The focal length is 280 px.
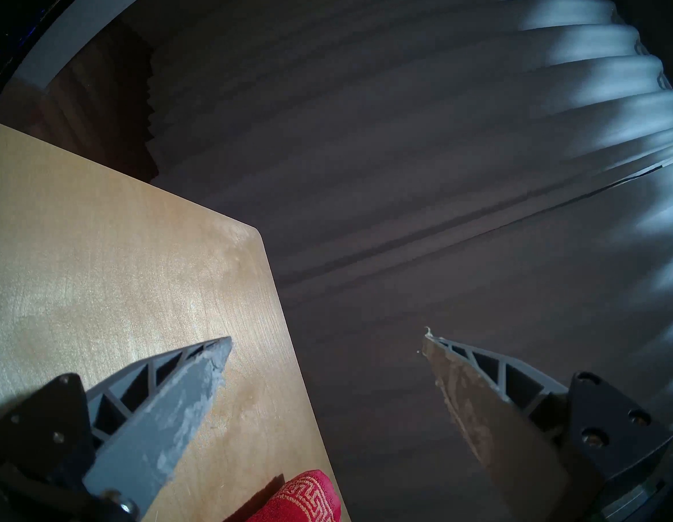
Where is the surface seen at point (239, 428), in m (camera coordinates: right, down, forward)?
(-0.107, 0.185, 0.288)

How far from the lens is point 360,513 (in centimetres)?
91.3

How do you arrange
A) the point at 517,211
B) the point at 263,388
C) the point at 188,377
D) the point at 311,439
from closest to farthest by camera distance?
the point at 188,377 → the point at 263,388 → the point at 311,439 → the point at 517,211

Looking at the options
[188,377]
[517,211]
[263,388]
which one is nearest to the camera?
[188,377]

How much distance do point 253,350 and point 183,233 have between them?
177 millimetres

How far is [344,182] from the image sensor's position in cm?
106.2

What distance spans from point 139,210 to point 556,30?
172.0cm

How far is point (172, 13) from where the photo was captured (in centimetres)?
127.5

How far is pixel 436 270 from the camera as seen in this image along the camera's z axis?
0.966 metres

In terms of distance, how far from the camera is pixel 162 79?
4.457 feet

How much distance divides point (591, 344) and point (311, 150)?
4.154 ft

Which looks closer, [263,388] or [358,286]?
[263,388]

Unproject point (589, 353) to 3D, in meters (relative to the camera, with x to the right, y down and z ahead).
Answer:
(0.885, 0.321, 0.827)

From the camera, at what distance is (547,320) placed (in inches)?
34.47

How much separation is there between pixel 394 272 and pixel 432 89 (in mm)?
735

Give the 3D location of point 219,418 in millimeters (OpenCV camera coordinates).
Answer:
(-119, 160, 265)

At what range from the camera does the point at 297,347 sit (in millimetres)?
1035

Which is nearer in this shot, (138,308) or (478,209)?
(138,308)

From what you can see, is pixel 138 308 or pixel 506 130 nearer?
pixel 138 308

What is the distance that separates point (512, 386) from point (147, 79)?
6.876ft

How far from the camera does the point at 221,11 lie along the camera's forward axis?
1.341 m

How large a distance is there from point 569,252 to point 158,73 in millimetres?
2155

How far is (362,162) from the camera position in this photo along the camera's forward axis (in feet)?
3.464
